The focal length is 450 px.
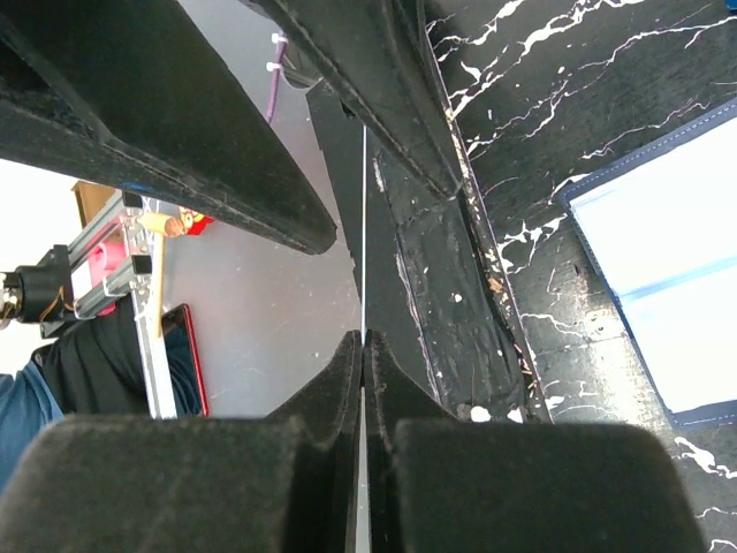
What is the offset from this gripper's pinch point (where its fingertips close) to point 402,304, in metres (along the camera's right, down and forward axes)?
(0.030, 0.000, 0.238)

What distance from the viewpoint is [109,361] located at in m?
0.81

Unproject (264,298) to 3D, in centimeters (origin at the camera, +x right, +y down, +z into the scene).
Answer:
(-11.8, 2.0, 50.8)

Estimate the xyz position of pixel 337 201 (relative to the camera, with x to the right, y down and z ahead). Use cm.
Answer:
(-3.0, -7.6, 43.2)

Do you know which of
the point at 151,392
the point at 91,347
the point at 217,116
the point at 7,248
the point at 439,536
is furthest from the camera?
the point at 7,248

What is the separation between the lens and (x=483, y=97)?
1.106 feet

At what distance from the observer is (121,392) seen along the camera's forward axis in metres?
0.78

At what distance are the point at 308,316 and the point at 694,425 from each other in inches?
12.87

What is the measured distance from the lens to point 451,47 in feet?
1.16

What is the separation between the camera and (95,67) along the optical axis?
0.07 metres

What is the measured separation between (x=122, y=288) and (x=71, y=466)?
0.79m

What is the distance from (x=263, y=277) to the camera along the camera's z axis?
1.669 ft

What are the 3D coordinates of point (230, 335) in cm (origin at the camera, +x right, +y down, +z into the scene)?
(-16.9, 6.7, 55.2)

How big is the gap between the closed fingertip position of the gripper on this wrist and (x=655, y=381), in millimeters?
206

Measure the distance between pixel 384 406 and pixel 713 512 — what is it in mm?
275

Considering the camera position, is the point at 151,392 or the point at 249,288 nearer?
the point at 249,288

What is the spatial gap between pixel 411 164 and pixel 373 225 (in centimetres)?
31.9

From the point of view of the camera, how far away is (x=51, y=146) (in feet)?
0.23

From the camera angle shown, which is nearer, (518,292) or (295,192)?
(295,192)

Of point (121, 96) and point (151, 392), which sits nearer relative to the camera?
point (121, 96)

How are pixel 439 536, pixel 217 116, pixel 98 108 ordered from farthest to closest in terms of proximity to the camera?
pixel 217 116 > pixel 98 108 > pixel 439 536

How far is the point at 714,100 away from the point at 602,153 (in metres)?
0.06

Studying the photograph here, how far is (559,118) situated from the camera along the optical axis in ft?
0.99

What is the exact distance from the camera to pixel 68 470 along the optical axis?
3.2 cm

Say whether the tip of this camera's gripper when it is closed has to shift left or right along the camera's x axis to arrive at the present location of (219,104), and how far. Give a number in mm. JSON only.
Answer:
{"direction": "left", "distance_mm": 30}

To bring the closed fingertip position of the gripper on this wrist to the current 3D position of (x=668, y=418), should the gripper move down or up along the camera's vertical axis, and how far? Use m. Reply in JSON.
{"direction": "down", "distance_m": 0.061}
